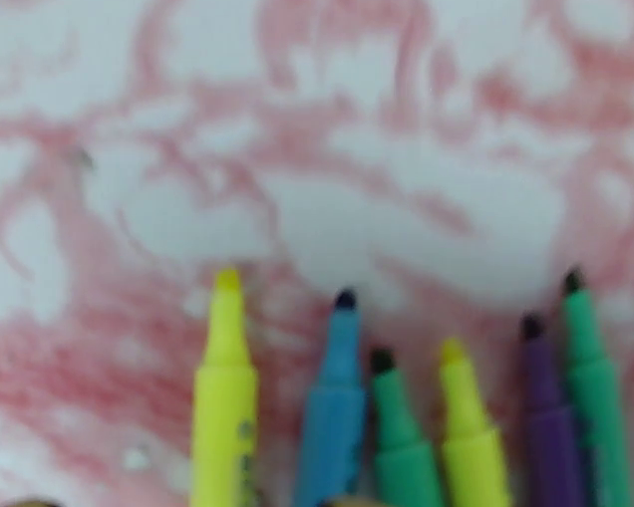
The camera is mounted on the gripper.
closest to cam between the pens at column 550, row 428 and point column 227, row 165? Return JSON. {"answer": "pens at column 550, row 428"}
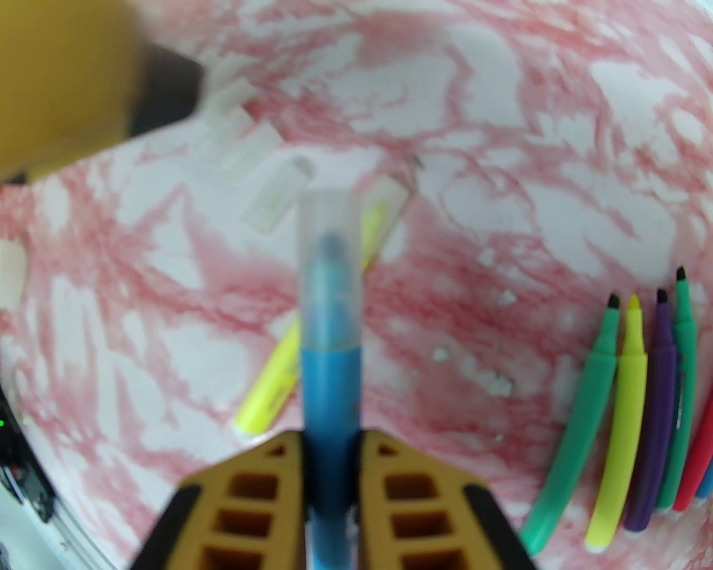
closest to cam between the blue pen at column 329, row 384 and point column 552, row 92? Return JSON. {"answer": "blue pen at column 329, row 384"}
